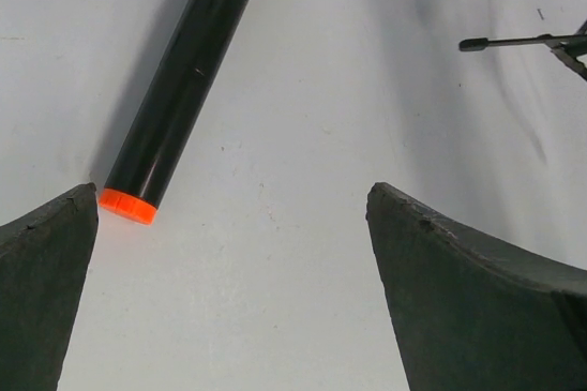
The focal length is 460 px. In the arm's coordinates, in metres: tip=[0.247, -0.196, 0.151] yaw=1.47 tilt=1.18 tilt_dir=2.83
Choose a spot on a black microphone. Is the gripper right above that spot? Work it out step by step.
Black microphone: pixel (192, 58)
Going straight down, the gripper lands at: (129, 226)
Gap right in the image ≈ 0.026 m
Gap up in the image ≈ 0.100 m
Image right, in the arm's axes = (cos(yaw), sin(yaw)) = (cos(1.47), sin(1.47)) = (0.101, 0.995)
Image up, in the arm's axes = (-sin(yaw), cos(yaw)) = (-0.995, 0.101)
Move = gap right × image right + gap up × image up = 0.026 × (0.101, 0.995) + 0.100 × (-0.995, 0.101) = (-0.097, 0.036) m
Target = tip + move = (0.247, -0.196) + (-0.097, 0.036) = (0.150, -0.160) m
Length of the move = √((-0.097)² + 0.036²) = 0.103 m
Lined up (within 0.02 m)? 0.103 ≥ 0.02, so no
